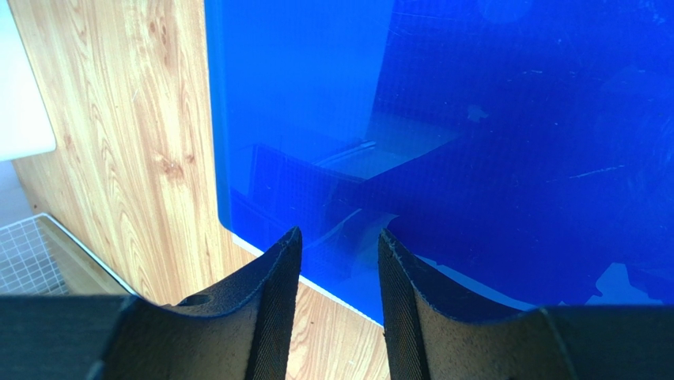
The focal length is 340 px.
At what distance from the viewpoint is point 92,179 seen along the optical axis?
0.337m

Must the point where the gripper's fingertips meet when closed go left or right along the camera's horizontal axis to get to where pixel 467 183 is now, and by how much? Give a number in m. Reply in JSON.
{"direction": "right", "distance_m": 0.046}

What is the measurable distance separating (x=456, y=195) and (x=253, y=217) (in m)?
0.126

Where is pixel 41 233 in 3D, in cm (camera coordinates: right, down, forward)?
(-43.4, 5.7, 48.6)

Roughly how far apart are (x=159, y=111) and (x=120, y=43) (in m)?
0.050

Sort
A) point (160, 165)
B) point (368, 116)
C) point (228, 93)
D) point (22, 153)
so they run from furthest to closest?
point (22, 153) → point (160, 165) → point (228, 93) → point (368, 116)

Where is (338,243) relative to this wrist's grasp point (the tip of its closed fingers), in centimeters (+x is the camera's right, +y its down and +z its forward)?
(-0.1, 0.7, 2.4)

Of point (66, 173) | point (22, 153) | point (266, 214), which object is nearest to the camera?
point (266, 214)

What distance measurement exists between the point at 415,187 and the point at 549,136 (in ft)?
0.161

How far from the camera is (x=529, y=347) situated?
35mm

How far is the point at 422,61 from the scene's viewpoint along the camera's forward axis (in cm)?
11.5

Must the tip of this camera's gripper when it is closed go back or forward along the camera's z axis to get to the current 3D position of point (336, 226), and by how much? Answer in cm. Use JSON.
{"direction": "forward", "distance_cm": 2.0}

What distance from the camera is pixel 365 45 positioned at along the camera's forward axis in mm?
125

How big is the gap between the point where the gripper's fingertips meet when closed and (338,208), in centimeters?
1.9

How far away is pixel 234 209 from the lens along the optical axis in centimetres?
21.2

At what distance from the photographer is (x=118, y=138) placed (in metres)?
0.271

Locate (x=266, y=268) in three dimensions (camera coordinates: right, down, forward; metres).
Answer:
(-0.022, 0.021, 0.097)

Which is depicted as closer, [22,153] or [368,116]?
[368,116]

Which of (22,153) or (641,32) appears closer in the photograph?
(641,32)

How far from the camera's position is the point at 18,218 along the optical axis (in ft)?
1.739

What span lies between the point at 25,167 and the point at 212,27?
47.8cm

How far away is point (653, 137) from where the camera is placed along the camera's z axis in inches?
3.48

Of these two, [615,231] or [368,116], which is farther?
[368,116]

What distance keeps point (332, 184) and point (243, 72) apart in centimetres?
7.0

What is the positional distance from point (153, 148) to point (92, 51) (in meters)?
0.083

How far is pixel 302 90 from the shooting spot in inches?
5.87

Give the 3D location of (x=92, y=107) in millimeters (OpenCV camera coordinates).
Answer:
(-207, -71, 279)
